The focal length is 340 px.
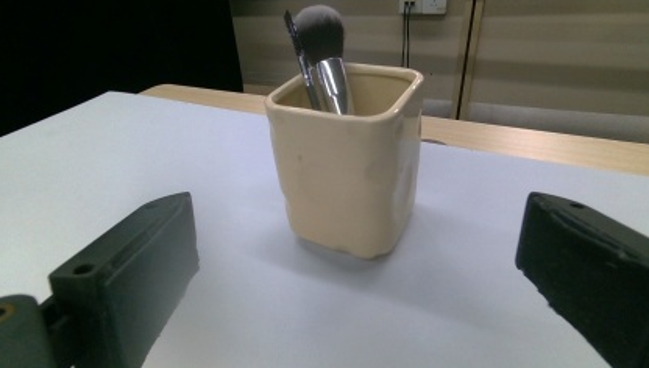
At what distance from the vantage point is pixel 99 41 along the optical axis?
893mm

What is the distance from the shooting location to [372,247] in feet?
0.73

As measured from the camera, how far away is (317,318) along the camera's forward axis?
0.666ft

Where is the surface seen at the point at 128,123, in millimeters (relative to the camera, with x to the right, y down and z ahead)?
(-268, -82, 462)

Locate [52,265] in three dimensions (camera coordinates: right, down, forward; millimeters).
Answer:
(-208, 63, 258)

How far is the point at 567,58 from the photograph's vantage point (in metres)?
1.18

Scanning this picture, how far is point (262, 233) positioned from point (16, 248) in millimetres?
206

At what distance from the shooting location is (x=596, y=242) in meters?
0.07

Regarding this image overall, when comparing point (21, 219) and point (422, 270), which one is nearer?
point (422, 270)

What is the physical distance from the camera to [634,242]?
0.07 m

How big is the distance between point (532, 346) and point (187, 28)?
49.48 inches

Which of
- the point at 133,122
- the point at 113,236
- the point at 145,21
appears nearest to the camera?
the point at 113,236

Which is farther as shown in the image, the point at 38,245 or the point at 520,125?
the point at 520,125

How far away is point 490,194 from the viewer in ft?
0.92

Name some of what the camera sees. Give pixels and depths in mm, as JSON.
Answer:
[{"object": "cup", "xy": [348, 167], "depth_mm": 186}, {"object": "makeup brush", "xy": [322, 42], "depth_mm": 228}]

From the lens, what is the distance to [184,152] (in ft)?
1.26

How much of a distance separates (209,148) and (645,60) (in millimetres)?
1407

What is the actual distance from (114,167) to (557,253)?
1.341 feet
